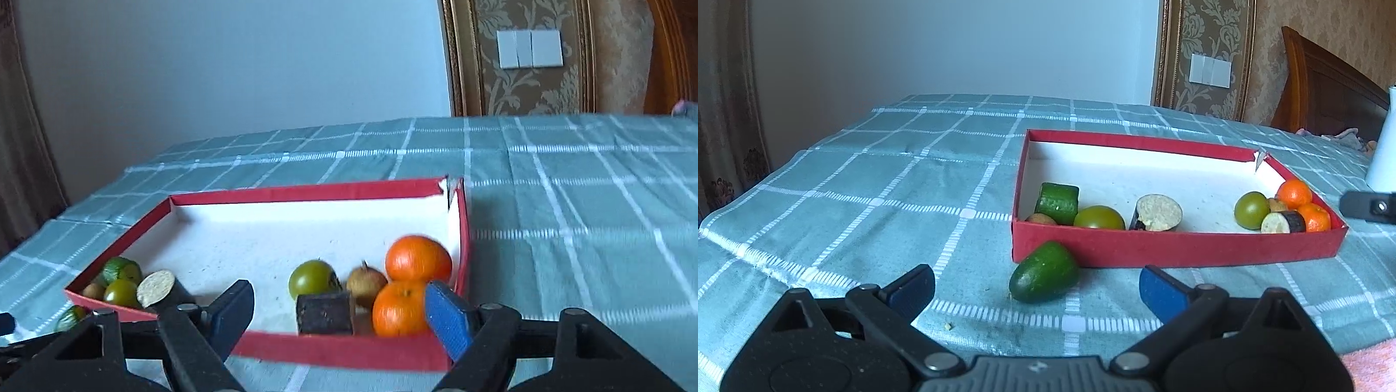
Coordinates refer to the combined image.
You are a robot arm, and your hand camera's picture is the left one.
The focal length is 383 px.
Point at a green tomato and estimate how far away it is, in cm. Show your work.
Location: (312, 278)
Opposite edges: (287, 284), (334, 272)
Apparent size = sqrt((334 - 287)^2 + (284 - 272)^2) = 49 px
Physical size ≈ 3.2 cm
Distance = focal length * physical size / apparent size = 383 * 3.2 / 49 = 25.0 cm
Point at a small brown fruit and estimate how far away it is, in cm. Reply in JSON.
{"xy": [365, 283], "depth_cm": 24.3}
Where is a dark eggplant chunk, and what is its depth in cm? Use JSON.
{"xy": [324, 313], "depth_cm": 21.4}
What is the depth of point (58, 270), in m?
0.37
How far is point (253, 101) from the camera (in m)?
0.93
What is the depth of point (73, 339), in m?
0.07
